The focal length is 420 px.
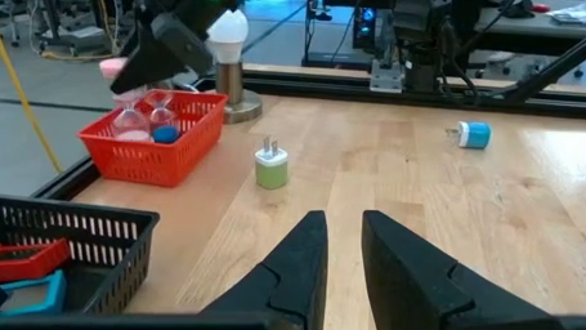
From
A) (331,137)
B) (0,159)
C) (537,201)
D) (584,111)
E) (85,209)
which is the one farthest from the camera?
(0,159)

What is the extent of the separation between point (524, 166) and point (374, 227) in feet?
1.527

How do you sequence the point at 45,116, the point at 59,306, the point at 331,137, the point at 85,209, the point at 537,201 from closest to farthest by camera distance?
the point at 59,306, the point at 85,209, the point at 537,201, the point at 331,137, the point at 45,116

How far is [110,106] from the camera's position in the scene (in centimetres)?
291.9

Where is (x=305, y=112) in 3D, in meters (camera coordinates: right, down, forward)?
(0.020, -0.079, 0.629)

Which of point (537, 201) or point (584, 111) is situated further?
point (584, 111)

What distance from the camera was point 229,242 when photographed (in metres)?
0.365

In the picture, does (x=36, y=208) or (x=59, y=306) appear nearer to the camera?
(x=59, y=306)

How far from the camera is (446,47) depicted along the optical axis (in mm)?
627

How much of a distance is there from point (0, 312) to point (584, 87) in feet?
2.713

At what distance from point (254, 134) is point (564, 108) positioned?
18.30 inches

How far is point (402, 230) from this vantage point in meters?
0.091

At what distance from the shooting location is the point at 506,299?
62 millimetres

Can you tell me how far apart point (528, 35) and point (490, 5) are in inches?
4.86

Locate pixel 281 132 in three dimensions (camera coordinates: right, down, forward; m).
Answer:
(-0.015, -0.045, 0.567)

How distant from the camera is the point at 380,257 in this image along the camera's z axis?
8.6 centimetres

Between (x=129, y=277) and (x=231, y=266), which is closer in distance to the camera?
(x=129, y=277)

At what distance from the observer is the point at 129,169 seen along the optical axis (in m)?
0.440

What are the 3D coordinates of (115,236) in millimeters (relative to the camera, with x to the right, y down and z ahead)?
(-133, 53, 316)

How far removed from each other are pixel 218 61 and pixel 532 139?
1.450 feet

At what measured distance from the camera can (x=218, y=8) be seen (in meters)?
0.403

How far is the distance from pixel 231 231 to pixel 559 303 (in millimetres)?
266

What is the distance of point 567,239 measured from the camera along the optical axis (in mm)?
367
